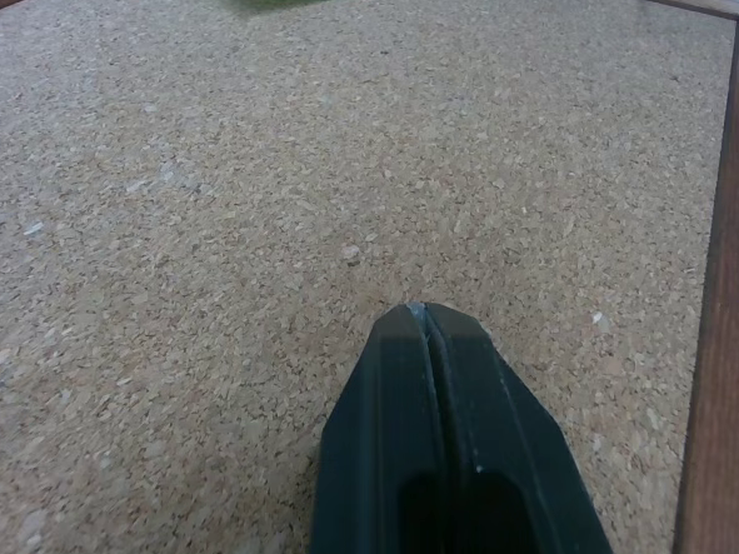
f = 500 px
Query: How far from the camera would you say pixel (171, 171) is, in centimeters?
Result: It's 13.3 cm away.
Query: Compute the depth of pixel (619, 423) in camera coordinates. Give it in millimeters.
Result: Close to 92 mm.
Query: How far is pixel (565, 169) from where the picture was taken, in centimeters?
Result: The depth is 13.9 cm.
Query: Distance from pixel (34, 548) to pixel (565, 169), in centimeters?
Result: Approximately 14.4 cm.
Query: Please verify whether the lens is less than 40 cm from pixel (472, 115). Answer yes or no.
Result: yes
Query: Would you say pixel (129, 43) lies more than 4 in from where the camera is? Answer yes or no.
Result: yes
